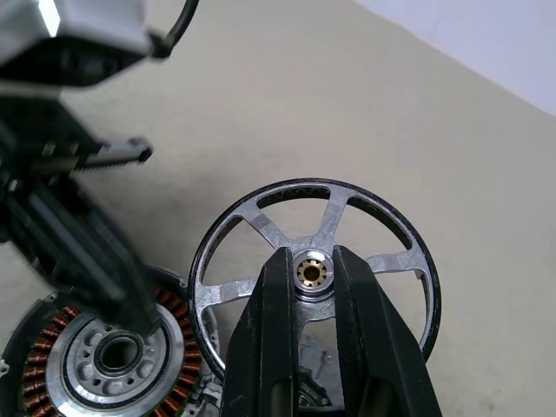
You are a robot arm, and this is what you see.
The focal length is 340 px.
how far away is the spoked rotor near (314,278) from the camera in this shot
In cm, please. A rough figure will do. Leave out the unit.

10

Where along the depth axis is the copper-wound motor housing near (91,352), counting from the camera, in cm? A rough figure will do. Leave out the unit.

15

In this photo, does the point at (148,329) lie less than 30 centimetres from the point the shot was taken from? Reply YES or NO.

YES

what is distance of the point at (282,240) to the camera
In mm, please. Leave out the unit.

102

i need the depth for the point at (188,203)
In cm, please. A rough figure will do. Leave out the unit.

22

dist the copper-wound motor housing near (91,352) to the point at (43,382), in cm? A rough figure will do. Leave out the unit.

2

